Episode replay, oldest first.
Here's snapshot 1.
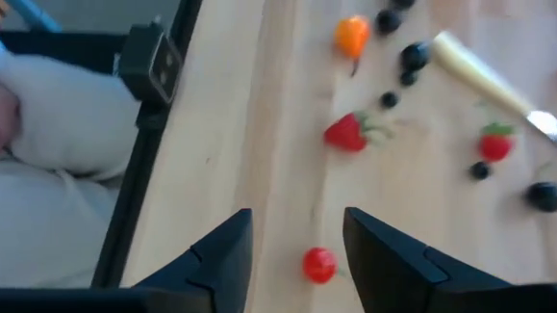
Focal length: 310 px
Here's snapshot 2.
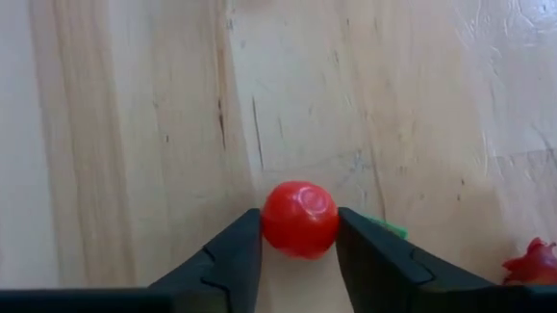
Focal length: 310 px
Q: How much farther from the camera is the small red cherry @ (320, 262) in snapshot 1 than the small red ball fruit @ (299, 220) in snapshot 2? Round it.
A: 12 cm
